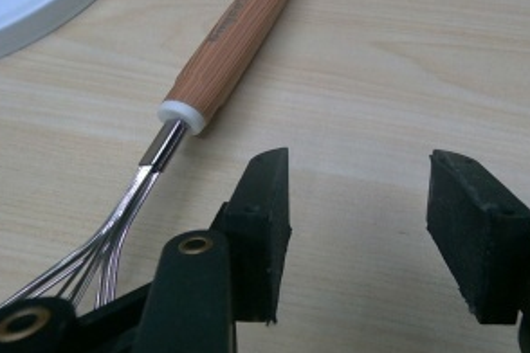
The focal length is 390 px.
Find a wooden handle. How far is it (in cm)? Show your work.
Pixel: (210, 74)
Edge pixels: (224, 16), (262, 41)
Apparent size = sqrt((262 - 224)^2 + (41 - 16)^2) = 45 px
Physical size: about 1.8 cm
Depth = focal length * physical size / apparent size = 390 * 1.8 / 45 = 15.6 cm
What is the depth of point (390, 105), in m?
0.166
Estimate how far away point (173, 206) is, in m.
0.149
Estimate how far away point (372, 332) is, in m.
0.126
